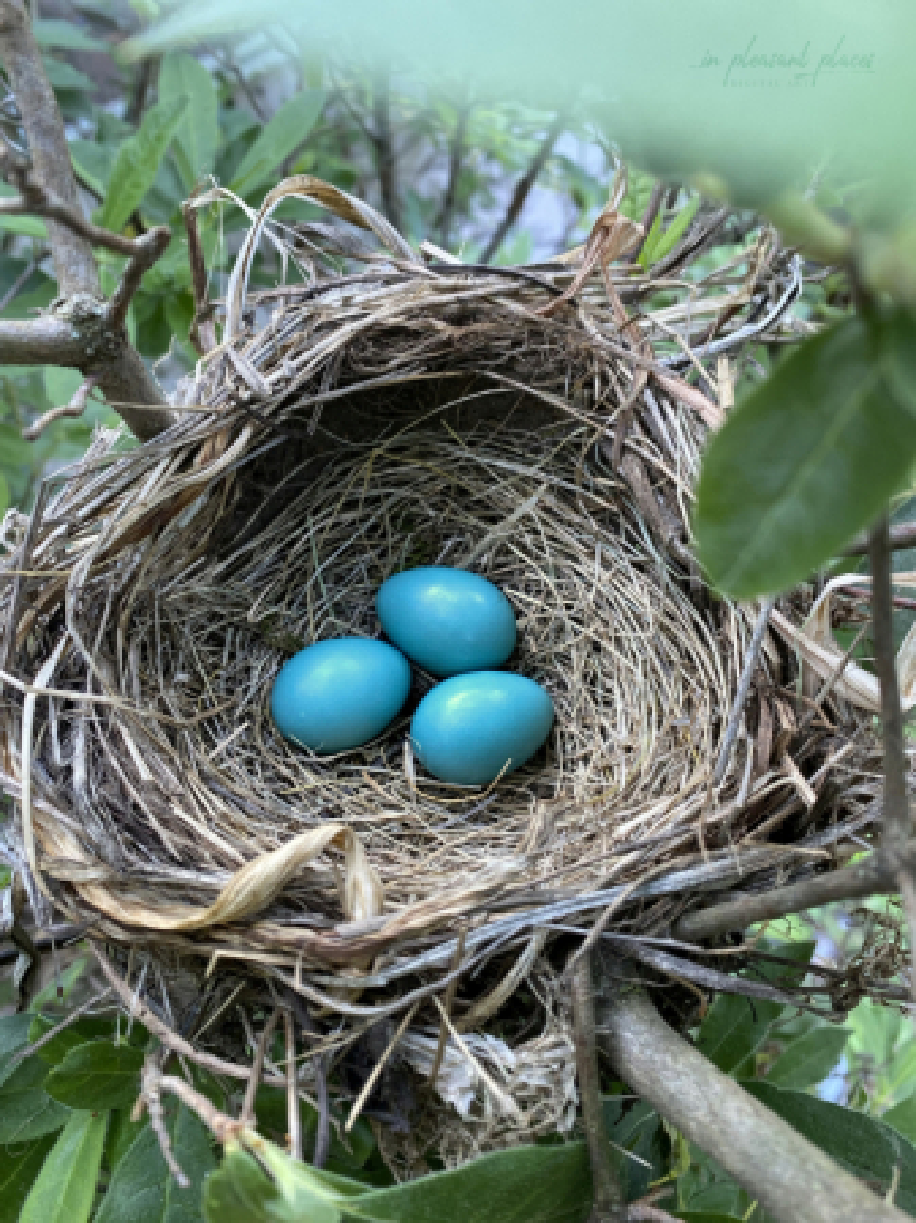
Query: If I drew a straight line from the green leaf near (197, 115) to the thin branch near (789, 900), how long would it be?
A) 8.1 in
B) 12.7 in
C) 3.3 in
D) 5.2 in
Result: B
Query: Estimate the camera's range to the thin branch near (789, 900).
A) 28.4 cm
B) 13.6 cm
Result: A
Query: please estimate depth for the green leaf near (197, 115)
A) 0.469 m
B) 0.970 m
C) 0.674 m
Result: A
